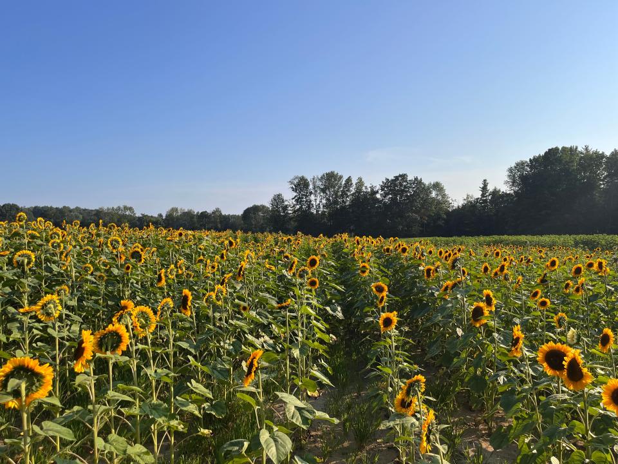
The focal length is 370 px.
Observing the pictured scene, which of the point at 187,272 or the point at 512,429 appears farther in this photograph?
the point at 187,272

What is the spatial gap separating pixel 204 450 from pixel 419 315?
9.33ft

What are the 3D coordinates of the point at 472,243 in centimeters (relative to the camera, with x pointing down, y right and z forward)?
(80, 1158, 2617)

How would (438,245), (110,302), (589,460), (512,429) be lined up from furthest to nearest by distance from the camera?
(438,245) > (110,302) > (512,429) > (589,460)

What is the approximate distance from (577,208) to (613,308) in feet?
211

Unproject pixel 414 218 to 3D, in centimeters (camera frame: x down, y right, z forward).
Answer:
(-245, 1954, 6875)

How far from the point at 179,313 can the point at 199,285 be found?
1649 millimetres

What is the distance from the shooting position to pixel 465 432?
350 cm

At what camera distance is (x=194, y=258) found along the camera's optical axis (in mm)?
6504

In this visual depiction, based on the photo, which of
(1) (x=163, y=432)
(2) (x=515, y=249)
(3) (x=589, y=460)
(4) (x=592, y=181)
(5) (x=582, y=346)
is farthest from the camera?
(4) (x=592, y=181)

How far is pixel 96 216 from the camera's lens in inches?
1802

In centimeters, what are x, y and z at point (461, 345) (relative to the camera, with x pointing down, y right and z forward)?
(104, 141, 342)

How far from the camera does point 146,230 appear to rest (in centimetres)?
888

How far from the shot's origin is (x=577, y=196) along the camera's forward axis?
58.8 metres

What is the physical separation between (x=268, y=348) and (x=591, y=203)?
226 feet

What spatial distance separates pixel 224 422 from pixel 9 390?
89.2 inches

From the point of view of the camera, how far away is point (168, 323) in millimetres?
2719

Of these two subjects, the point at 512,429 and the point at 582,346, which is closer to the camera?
the point at 512,429

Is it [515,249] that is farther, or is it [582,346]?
[515,249]

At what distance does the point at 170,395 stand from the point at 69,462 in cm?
90

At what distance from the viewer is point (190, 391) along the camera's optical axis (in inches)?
124

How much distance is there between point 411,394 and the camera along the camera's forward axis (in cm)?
225

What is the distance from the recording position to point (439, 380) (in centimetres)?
452
